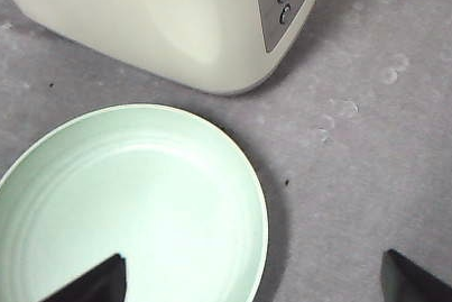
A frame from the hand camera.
In a selfie-style mirrored version of this photo, is the plate at (148, 184) on the left side?
no
If one sentence says the plate at (148, 184) is not left of centre and another says the plate at (148, 184) is not right of centre, which sentence is wrong, the first or the second?
the first
